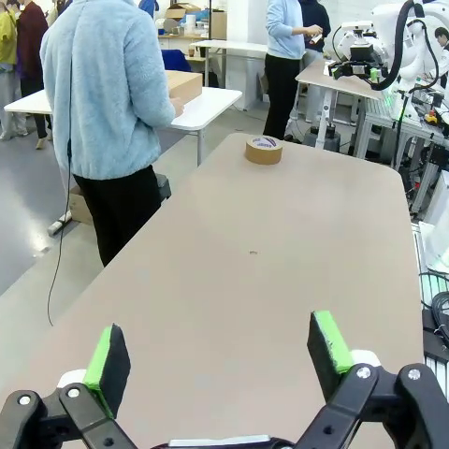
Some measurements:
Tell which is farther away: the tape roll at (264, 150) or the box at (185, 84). The box
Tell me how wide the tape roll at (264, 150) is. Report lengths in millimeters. 103 mm
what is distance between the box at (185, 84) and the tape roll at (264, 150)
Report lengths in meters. 0.639 m
